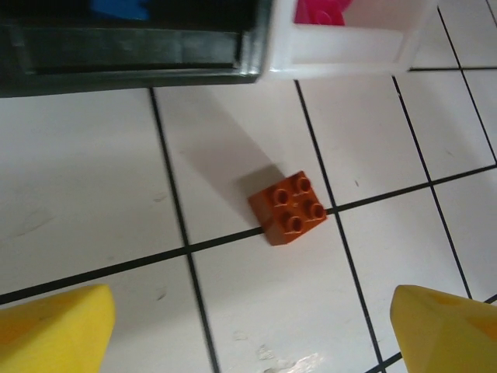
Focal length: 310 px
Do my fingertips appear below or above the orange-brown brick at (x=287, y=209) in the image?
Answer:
below
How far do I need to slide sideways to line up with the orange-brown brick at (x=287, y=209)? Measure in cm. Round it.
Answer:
right: 2 cm
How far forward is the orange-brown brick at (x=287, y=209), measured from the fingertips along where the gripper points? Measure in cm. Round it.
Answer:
7 cm
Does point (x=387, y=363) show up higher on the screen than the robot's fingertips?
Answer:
no
